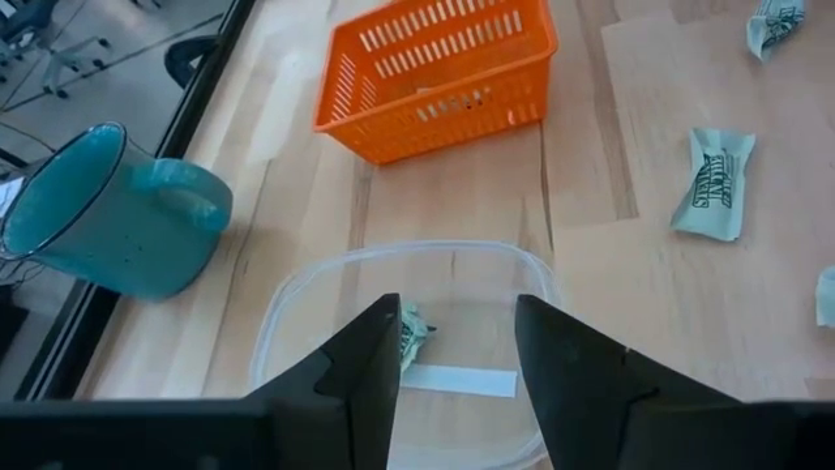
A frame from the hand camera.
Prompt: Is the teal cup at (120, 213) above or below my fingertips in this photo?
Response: above

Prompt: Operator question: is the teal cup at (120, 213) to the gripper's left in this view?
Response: yes

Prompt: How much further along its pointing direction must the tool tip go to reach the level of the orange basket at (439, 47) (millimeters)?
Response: 259 millimeters

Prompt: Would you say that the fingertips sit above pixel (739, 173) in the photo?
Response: no

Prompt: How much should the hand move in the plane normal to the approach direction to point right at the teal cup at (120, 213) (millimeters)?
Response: left 205 millimeters and down 21 millimeters

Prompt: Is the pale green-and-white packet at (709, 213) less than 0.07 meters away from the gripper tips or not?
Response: no

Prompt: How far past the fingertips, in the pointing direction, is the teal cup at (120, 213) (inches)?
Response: 6 inches

